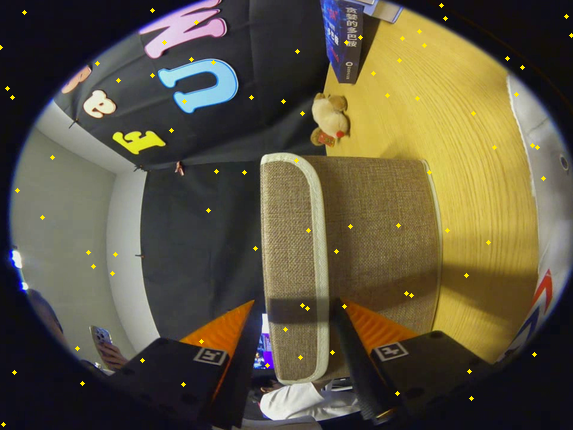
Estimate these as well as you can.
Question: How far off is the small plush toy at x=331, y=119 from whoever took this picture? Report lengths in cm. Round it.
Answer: 41

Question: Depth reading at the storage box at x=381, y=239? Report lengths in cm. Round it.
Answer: 14

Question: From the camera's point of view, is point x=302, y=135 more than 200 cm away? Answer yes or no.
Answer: no

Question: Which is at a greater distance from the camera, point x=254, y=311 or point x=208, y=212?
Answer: point x=208, y=212

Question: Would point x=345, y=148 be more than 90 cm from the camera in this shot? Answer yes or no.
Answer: no

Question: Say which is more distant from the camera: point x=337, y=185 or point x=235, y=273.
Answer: point x=235, y=273

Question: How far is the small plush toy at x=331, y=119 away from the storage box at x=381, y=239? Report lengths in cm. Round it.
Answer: 39

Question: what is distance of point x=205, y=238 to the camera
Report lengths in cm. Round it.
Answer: 113

